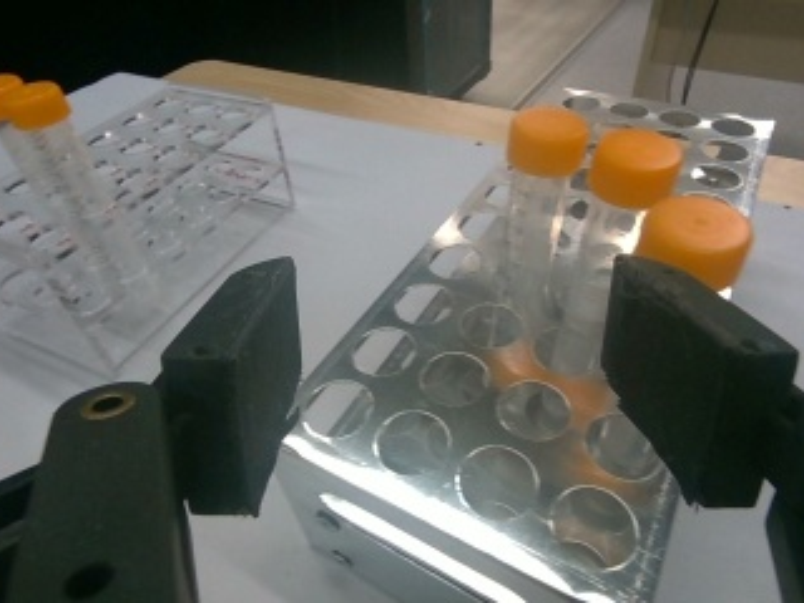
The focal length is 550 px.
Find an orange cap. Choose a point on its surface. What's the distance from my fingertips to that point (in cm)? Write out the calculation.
Where the fingertips would meet: at (457, 333), depth ~ 11.2 cm
Orange cap: at (697, 237), depth ~ 11.0 cm
Ahead = object depth - fingertip depth = 11.0 - 11.2 = -0.2 cm
Right of the fingertips ~ 4.8 cm
Down from the fingertips ~ -1.9 cm
Total distance = sqrt(ahead**2 + right**2 + down**2) = sqrt((-0.2)**2 + 4.8**2 + (-1.9)**2) = 5.2 cm
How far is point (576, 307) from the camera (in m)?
0.170
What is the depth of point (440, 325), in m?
0.170
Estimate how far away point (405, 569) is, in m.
0.157
